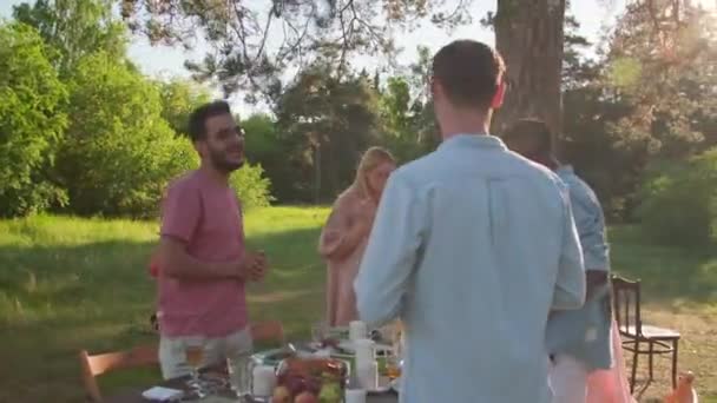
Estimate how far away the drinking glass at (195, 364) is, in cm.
281.6
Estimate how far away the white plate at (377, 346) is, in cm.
330.6
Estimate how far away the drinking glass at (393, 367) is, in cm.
305.9
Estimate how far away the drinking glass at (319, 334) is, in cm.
353.9
